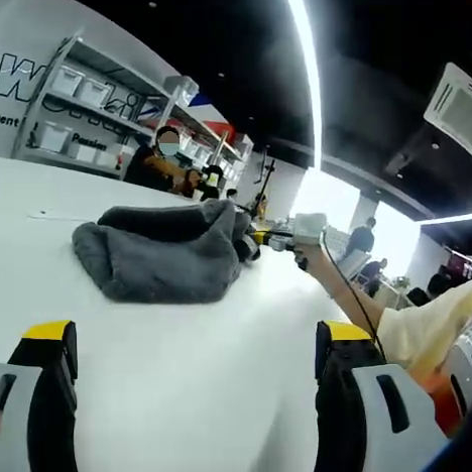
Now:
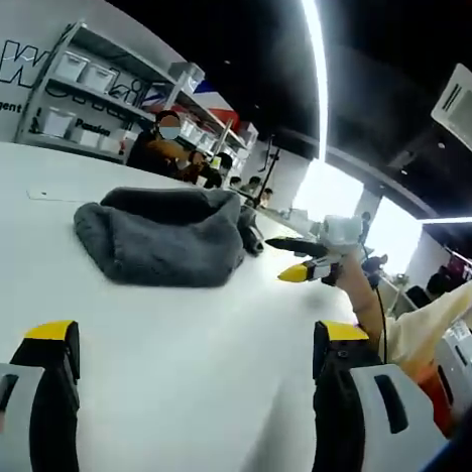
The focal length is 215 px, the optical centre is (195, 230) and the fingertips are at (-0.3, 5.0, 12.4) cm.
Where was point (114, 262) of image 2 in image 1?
[112, 282]
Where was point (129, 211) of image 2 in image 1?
[126, 230]
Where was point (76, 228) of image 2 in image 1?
[74, 247]
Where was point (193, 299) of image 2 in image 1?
[190, 316]
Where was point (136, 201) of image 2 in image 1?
[133, 220]
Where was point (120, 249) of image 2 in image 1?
[118, 269]
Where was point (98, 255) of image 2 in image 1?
[96, 275]
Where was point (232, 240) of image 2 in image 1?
[227, 256]
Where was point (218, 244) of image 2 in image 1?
[213, 261]
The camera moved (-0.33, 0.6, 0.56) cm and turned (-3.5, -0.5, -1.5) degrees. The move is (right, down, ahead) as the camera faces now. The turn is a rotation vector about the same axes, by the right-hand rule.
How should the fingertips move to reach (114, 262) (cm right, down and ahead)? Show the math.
In image 1: (112, 282)
Lens distortion: small
With the camera's turn undone = (112, 282) rotated by (3.5, 0.5, 1.5) degrees = (114, 266)
Shift in y = 266 - 262 = 4 px, too small to triangulate
Depth ≈ 19.2 cm
Right of the camera ≈ -7.7 cm
Down from the camera ≈ 3.0 cm
From the fingertips = (right, down, depth) - fingertips = (-7.7, 3.0, 19.2) - (-0.3, 5.0, 12.4) = (-7.4, -2.0, 6.8) cm
If I closed now, would that point be between the fingertips? no
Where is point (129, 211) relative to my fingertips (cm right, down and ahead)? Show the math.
In image 1: (126, 230)
Lens distortion: small
With the camera's turn undone = (126, 230) rotated by (3.5, 0.5, 1.5) degrees = (128, 215)
Shift in y = 215 - 211 = 4 px, too small to triangulate
Depth ≈ 34.5 cm
Right of the camera ≈ -11.0 cm
Down from the camera ≈ -3.3 cm
From the fingertips = (right, down, depth) - fingertips = (-11.0, -3.3, 34.5) - (-0.3, 5.0, 12.4) = (-10.7, -8.3, 22.1) cm
If I closed now, would that point be between the fingertips? no
